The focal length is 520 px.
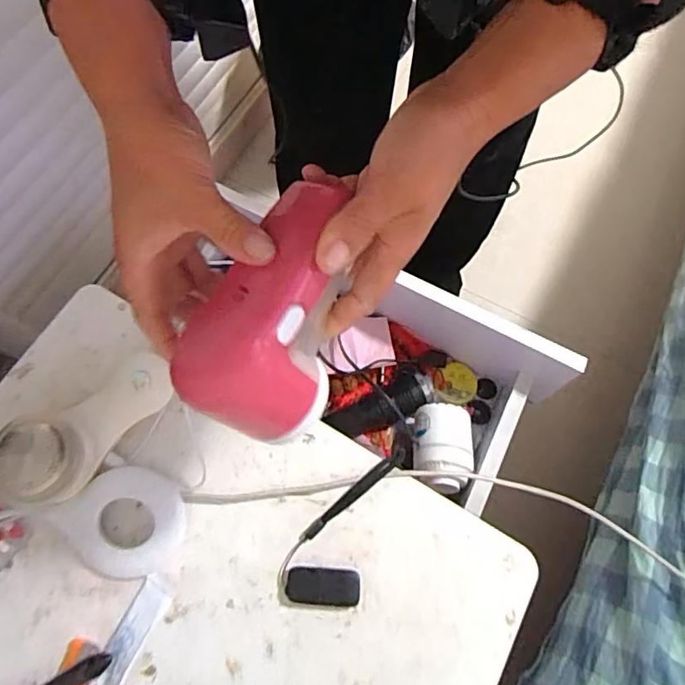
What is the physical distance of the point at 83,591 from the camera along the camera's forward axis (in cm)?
41.9

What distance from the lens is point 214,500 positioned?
0.443 m

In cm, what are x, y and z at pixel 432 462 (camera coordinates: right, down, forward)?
(8.6, 11.3, 53.6)

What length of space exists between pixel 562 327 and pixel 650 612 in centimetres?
64.6

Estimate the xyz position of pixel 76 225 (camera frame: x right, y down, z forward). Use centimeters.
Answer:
(-41.1, -18.2, 75.9)

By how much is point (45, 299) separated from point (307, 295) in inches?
27.06

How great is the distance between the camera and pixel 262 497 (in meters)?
0.443

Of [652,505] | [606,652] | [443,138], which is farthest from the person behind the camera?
[652,505]

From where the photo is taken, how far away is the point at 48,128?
0.626m

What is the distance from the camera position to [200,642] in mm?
412

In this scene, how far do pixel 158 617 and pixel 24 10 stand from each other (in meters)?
0.597

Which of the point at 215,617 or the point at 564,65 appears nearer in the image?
the point at 564,65

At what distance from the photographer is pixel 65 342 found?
0.480 m

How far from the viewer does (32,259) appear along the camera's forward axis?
72.0cm

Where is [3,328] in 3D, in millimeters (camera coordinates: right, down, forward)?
(-497, -24, 732)

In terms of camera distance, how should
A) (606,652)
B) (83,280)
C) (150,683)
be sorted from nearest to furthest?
(150,683) < (606,652) < (83,280)

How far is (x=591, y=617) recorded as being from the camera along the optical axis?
47.4cm

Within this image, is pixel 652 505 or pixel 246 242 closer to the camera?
pixel 246 242

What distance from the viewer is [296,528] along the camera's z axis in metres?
0.437

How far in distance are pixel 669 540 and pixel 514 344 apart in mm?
200

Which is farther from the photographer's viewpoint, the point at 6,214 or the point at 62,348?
the point at 6,214

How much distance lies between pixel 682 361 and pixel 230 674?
513 millimetres

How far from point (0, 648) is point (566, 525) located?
795mm
